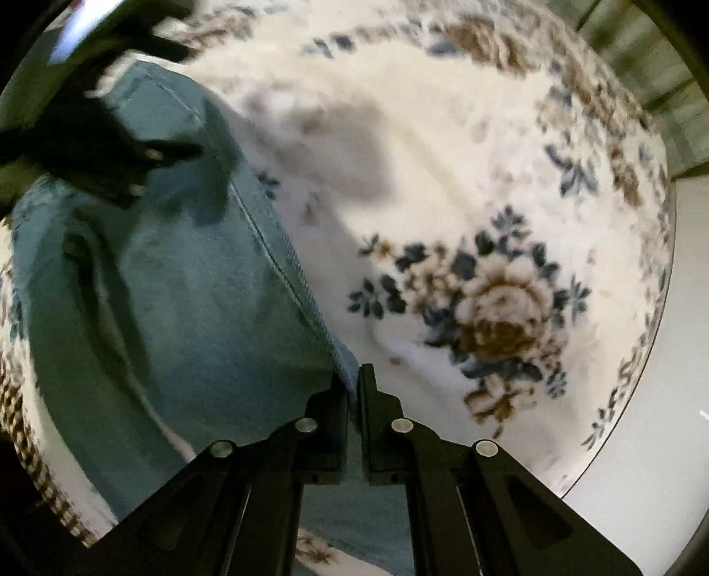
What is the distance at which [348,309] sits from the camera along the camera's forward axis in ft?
0.406

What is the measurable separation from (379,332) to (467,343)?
0.042m

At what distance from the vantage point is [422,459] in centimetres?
5.7

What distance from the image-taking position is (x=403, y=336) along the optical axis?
0.121 metres

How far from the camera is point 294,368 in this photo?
120mm

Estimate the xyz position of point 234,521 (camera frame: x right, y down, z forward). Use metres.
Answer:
(-0.027, 0.052, 0.044)

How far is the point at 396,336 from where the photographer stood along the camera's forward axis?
121 millimetres

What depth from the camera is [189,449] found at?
0.141 meters

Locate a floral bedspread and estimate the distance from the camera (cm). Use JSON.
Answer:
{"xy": [488, 177], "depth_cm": 11.1}

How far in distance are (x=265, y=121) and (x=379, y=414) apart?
149 mm

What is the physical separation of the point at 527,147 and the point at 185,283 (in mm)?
196

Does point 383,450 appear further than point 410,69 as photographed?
No

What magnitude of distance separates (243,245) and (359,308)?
0.060 m

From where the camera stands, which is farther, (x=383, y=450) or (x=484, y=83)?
(x=484, y=83)

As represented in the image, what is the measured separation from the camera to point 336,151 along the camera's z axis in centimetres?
11.8

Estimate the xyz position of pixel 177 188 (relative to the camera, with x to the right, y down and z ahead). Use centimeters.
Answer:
(-9.3, -6.1, 11.7)

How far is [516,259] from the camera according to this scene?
0.113 metres
